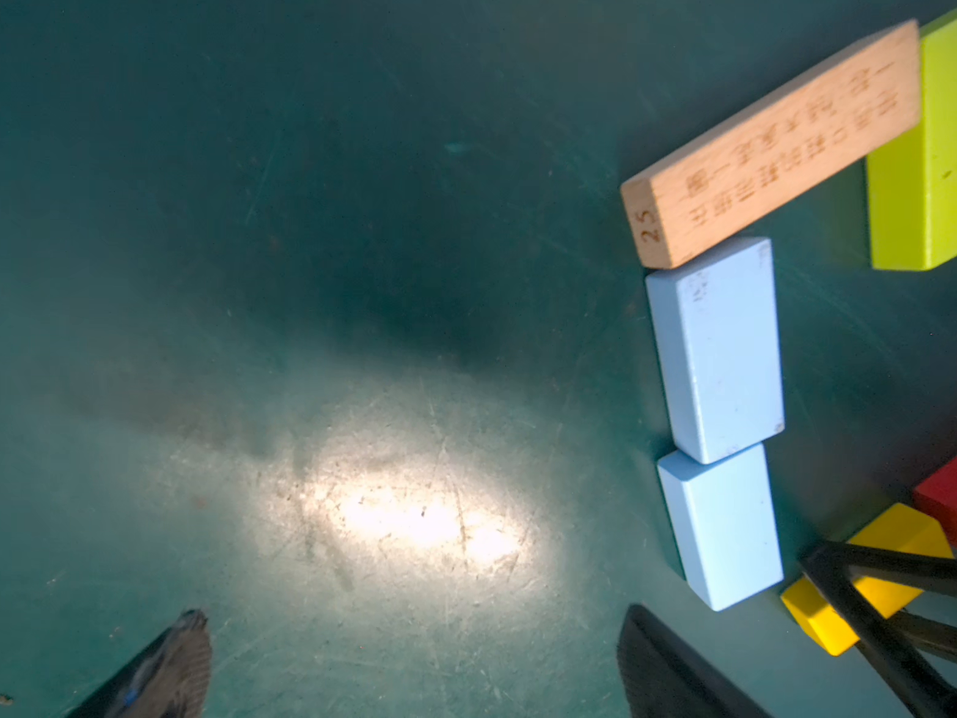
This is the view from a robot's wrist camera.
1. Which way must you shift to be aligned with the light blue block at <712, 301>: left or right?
right
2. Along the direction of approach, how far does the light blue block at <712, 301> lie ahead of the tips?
1.9 in
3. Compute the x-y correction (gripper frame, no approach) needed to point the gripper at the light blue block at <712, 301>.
right by 3.3 in, then up by 2.0 in
